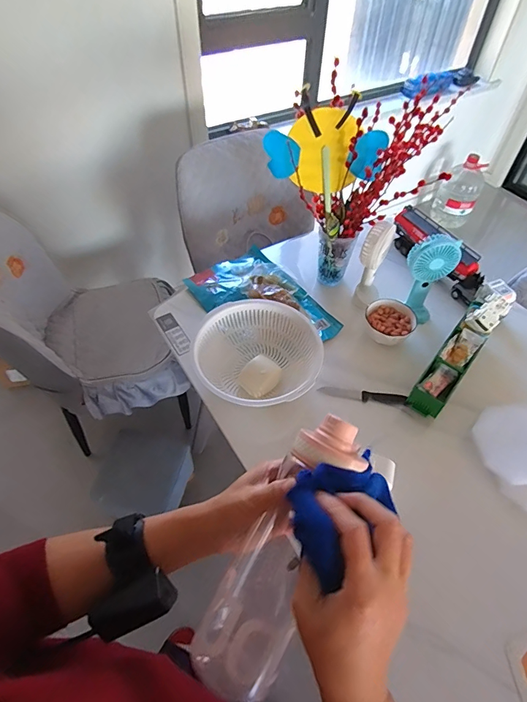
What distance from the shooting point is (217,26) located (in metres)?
1.337

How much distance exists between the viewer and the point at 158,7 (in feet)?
3.713

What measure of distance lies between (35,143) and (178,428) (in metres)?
1.006

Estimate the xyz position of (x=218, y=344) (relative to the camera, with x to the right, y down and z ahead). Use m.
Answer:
(-0.096, -0.014, 0.850)

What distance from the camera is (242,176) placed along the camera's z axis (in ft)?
3.844

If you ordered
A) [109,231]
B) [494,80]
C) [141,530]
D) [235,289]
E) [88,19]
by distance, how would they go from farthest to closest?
[494,80], [109,231], [88,19], [235,289], [141,530]

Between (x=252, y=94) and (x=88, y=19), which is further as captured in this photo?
(x=252, y=94)

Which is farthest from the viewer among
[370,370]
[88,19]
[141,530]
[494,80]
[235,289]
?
[494,80]

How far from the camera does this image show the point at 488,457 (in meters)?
0.718

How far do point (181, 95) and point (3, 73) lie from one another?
0.522m

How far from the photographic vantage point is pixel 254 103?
1.617 metres

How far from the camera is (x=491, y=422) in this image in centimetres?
73.4

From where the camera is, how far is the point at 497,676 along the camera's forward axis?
60.9cm

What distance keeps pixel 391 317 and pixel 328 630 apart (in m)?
0.701

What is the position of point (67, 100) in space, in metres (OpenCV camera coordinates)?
(-0.576, -0.735, 1.172)

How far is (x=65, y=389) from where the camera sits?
3.613 ft

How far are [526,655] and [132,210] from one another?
1.623 metres

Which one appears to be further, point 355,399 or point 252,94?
point 252,94

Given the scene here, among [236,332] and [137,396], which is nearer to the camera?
[236,332]

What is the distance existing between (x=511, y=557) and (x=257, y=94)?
1.716 m

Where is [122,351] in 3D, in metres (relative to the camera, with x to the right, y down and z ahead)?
(-0.429, 0.001, 1.220)

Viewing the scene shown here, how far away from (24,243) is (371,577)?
4.058 feet

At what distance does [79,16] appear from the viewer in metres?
1.038
